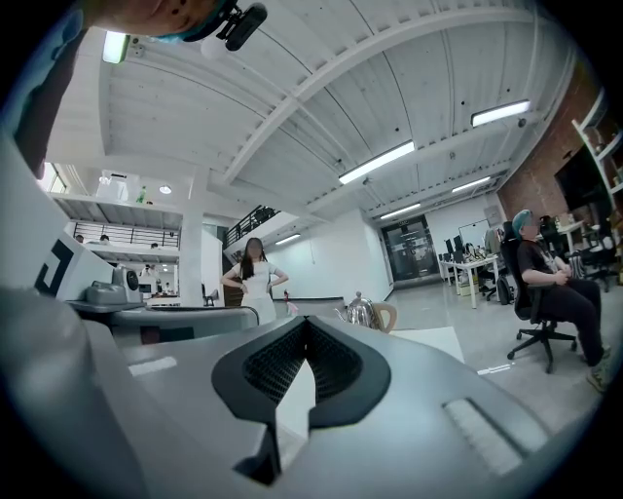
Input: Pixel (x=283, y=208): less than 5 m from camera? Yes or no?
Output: yes
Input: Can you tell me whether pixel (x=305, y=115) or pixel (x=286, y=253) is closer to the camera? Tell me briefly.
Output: pixel (x=305, y=115)
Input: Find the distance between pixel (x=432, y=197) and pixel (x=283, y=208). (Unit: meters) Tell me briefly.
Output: It comes to 4.57 m.
